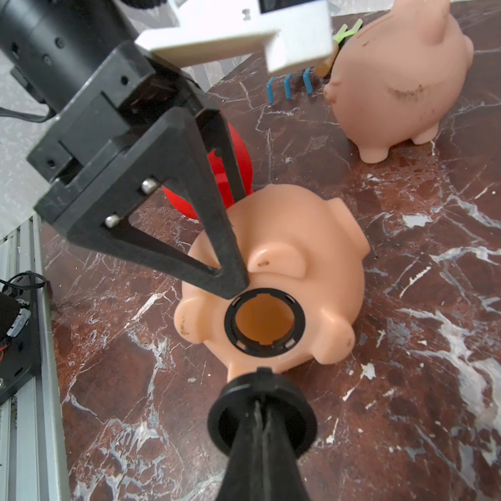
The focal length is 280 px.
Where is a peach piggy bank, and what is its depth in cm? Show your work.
Location: (400, 68)
Edge pixels: (371, 22), (435, 136)
Span in the image = sqrt((435 - 371)^2 + (136 - 22)^2) = 131 px
True span ≈ 11.3 cm
Distance from the camera = focal length * true span / span in the image = 280 * 11.3 / 131 = 24.2 cm
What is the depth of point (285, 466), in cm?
6.6
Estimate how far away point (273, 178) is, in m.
0.345
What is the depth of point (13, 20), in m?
0.116
